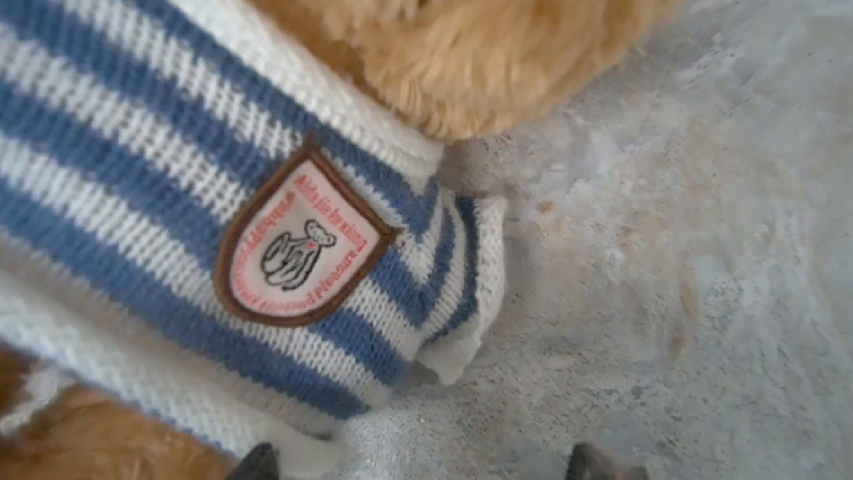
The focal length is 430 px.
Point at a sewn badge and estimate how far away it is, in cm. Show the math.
Location: (307, 239)
Edges: (235, 314), (354, 189)
Size in pixels = sqrt((354 - 235)**2 + (314 - 189)**2) = 173 px
True size ~ 3.8 cm
Distance from the camera = focal length * true size / size in pixels = 430 * 3.8 / 173 = 9.4 cm
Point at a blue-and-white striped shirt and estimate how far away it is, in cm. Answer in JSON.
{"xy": [67, 103], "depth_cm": 7.4}
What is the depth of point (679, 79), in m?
0.15
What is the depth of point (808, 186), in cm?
13.3
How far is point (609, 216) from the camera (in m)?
0.14
